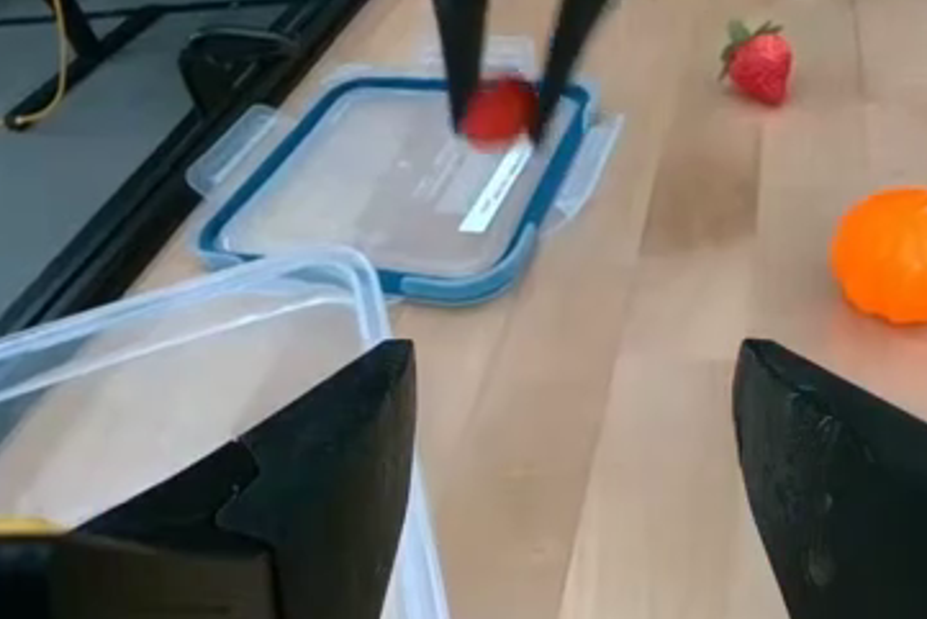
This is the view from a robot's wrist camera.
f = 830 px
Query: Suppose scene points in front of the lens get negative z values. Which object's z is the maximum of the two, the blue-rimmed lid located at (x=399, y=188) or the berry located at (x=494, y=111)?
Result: the berry
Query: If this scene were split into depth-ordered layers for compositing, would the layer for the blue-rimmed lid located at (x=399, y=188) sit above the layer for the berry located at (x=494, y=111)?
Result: no
